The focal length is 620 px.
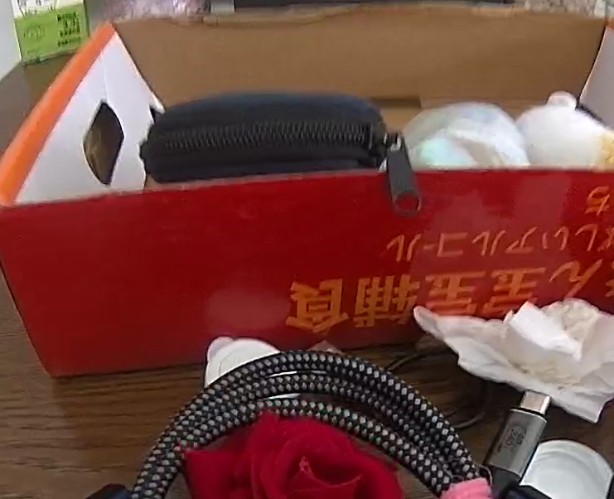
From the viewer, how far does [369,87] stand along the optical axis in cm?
38.8

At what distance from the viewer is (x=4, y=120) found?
42.9 cm

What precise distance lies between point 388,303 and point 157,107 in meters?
0.24

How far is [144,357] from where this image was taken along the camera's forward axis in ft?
0.65

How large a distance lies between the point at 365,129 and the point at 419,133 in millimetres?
68

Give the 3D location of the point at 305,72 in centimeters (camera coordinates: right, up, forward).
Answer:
(-0.1, 11.2, 37.9)

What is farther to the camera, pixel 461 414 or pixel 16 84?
pixel 16 84

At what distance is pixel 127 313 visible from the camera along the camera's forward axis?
18.5 centimetres

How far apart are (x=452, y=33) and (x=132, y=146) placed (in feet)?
0.69

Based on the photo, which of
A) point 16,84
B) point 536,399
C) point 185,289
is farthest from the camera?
point 16,84

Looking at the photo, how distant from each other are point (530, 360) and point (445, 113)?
10.8cm

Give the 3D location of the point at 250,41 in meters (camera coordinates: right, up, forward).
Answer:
(-0.034, 0.127, 0.363)

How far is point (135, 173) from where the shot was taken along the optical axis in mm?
292

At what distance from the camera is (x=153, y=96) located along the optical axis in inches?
14.61

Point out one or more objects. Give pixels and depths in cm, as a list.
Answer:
- red cardboard box (178, 276): 17.8 cm
- crumpled tissue (576, 351): 16.8 cm
- black zip pouch (261, 139): 16.5 cm

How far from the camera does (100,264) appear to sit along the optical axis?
6.79 inches

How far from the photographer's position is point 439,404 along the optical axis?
0.19m
